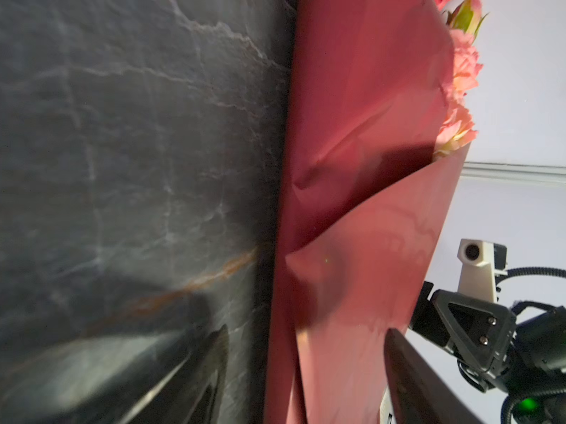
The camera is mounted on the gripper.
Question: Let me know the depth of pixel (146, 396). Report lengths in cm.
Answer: I'd say 8.5 centimeters.

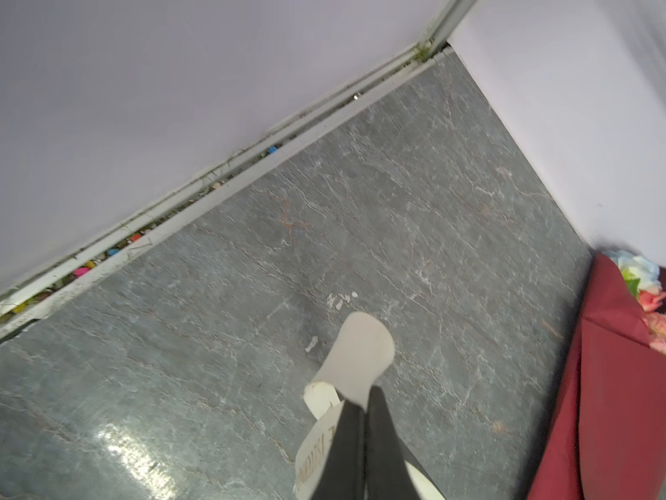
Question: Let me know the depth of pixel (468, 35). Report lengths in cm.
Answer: I'd say 45.4 centimeters.

